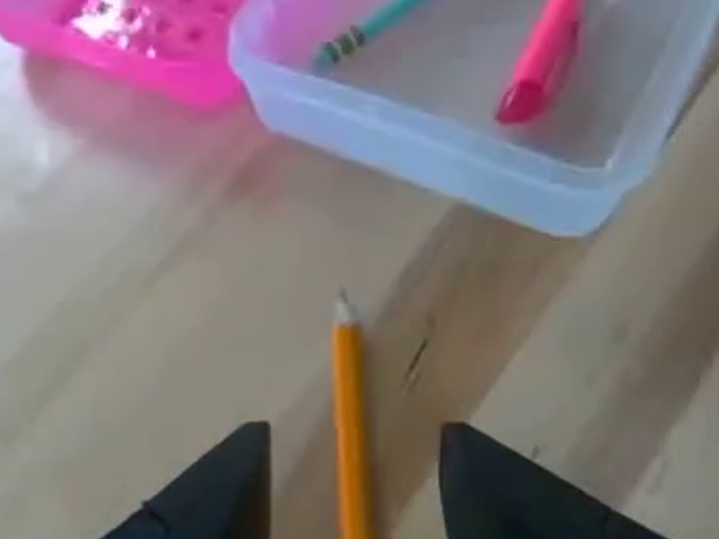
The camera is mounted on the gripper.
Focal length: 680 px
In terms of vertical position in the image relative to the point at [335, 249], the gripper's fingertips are further down.
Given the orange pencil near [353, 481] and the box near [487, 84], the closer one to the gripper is the orange pencil.
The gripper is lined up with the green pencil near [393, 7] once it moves 1 inch right and 3 inches up.
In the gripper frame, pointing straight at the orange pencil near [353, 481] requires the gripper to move down.
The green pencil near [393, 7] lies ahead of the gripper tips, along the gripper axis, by 8 inches.
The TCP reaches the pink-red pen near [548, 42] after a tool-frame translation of 3 inches right, 3 inches up and 6 inches forward.
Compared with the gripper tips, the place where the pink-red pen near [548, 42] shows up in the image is higher.
